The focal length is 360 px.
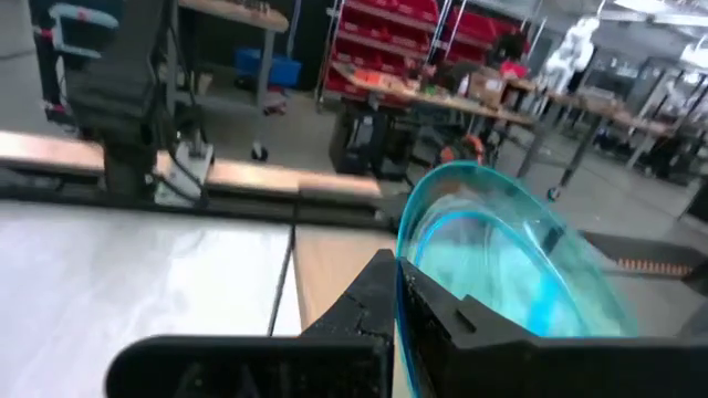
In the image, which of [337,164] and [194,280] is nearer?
[194,280]

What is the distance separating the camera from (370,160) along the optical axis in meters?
2.83

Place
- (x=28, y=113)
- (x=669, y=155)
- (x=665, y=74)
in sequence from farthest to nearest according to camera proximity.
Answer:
(x=669, y=155)
(x=665, y=74)
(x=28, y=113)

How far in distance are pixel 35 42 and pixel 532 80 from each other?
11.935 ft

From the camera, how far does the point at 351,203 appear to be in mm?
559

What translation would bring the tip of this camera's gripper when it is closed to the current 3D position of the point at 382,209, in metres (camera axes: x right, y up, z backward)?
(0.029, 0.004, -0.455)

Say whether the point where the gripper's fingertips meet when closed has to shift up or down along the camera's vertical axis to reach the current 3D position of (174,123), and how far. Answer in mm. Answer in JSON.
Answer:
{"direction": "up", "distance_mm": 113}

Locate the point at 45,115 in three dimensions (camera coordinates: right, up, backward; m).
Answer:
(-2.011, 0.548, -2.286)

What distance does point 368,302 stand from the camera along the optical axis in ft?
0.23

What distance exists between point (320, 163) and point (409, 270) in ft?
9.18

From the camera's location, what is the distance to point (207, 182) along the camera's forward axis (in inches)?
19.64

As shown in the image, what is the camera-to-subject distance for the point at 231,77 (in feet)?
10.25

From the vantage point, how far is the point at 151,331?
0.30 meters

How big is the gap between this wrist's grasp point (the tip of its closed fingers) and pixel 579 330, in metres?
0.11

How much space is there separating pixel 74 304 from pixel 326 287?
0.23 m

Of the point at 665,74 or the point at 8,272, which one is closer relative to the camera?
the point at 8,272

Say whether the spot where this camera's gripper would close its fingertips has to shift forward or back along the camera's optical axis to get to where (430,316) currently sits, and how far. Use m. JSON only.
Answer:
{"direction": "back", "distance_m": 0.040}

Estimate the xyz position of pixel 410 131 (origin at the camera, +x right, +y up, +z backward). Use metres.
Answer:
(0.417, 0.535, -2.760)

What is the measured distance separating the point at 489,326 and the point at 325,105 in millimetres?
4172

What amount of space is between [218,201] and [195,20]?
2292 mm

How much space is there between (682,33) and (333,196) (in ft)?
16.56

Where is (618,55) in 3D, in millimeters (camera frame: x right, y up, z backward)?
(2980, 1644, -4024)

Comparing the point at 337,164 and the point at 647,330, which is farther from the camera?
the point at 337,164

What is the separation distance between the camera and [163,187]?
0.45 meters

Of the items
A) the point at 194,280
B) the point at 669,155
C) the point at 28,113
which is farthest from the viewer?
the point at 669,155

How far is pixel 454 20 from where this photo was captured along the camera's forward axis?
3527mm

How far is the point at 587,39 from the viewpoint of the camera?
105.72 inches
